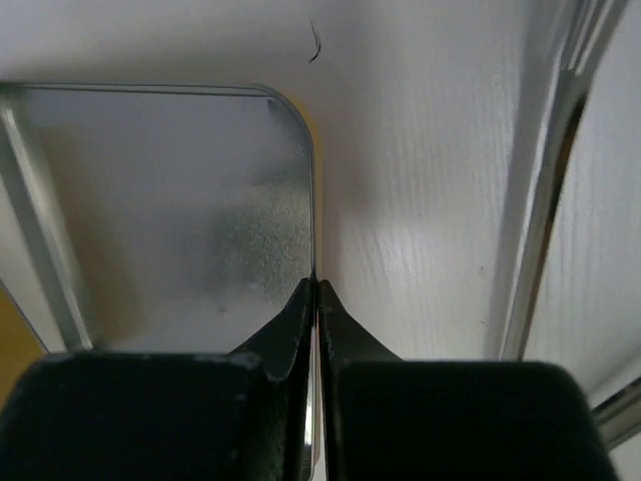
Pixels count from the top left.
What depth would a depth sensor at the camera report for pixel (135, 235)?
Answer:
about 0.205 meters
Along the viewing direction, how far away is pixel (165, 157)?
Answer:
about 0.182 meters
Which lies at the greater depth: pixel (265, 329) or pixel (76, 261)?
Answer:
pixel (76, 261)
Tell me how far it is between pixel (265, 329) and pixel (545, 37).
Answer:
about 0.133 meters
